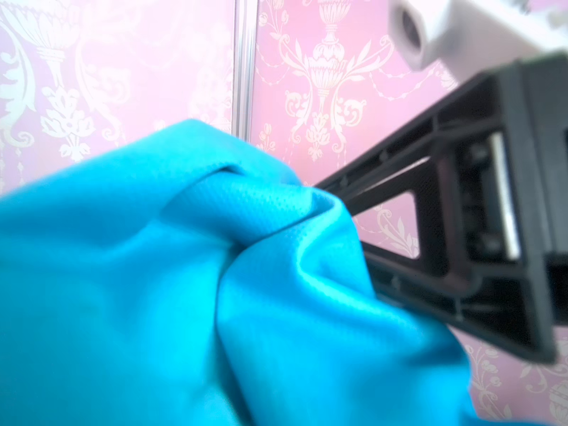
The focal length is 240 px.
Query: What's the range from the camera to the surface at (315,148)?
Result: Approx. 52 cm
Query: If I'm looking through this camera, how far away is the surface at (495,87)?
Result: Approx. 6 cm
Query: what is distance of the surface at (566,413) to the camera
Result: Approx. 41 cm
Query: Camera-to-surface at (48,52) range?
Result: Approx. 31 cm
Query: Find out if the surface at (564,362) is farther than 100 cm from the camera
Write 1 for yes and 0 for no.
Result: 0
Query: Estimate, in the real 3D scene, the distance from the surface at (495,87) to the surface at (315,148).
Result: Approx. 48 cm
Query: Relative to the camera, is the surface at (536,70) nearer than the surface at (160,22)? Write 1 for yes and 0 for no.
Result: 1
